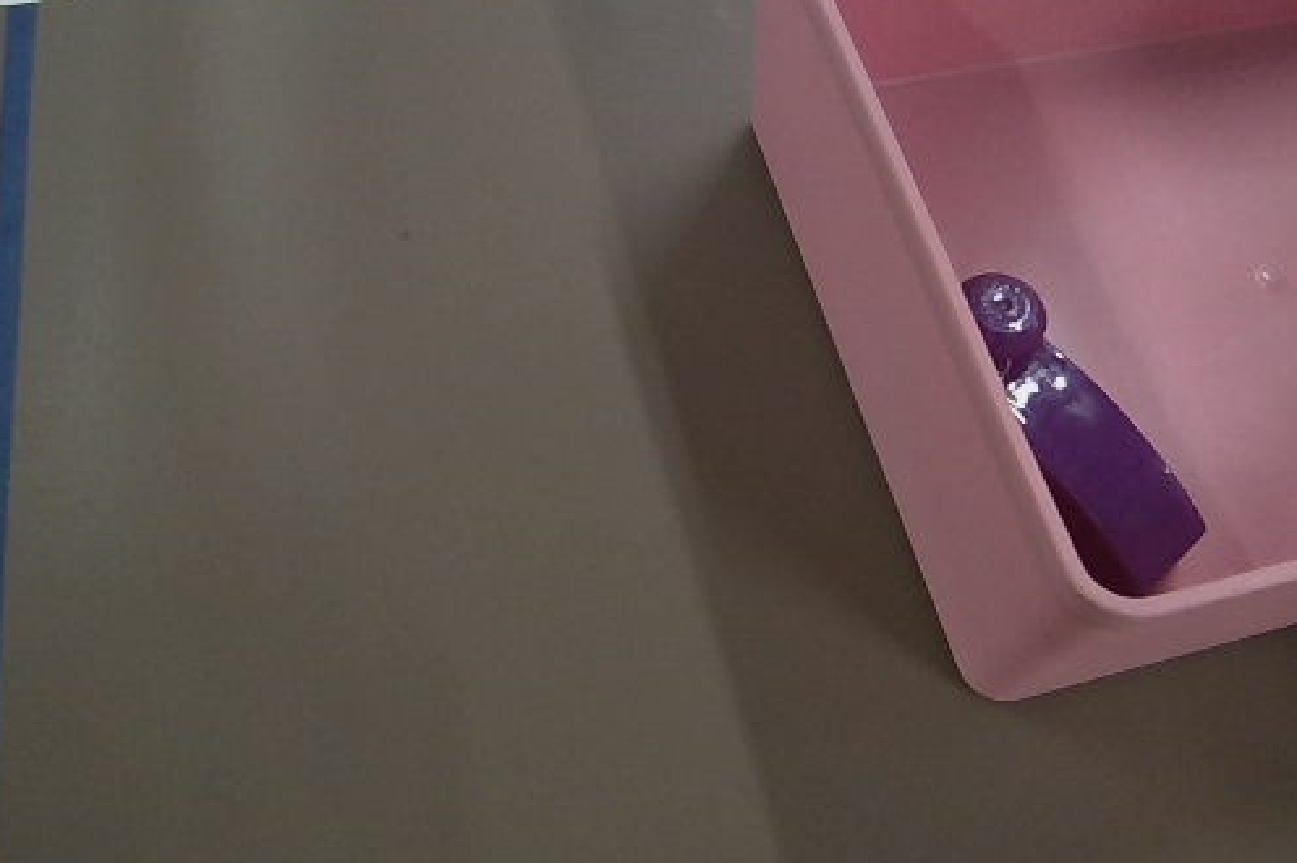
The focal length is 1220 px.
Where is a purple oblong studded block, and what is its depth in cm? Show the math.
Pixel: (1130, 516)
Edge pixels: (992, 275), (1164, 577)
Span in the image = √((1164 − 992)² + (577 − 275)²) = 348 px
Physical span ≈ 9.5 cm
Depth = focal length × physical span / span in the image = 1220 × 9.5 / 348 = 33.3 cm
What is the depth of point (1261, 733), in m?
0.342
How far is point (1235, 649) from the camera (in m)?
0.352
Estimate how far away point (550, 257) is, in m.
0.391
